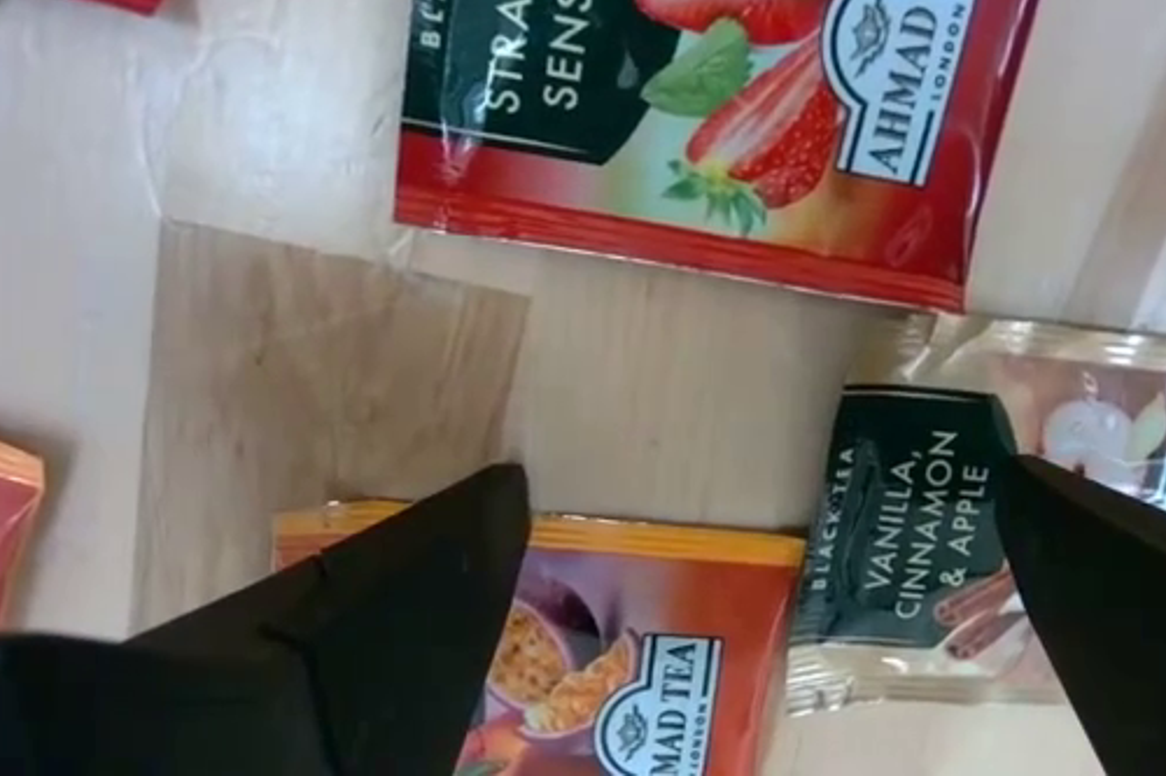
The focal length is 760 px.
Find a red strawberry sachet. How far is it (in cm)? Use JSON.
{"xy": [710, 103], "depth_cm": 8.1}
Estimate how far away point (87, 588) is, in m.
0.089
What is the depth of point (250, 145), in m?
0.078
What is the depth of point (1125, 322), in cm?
9.7
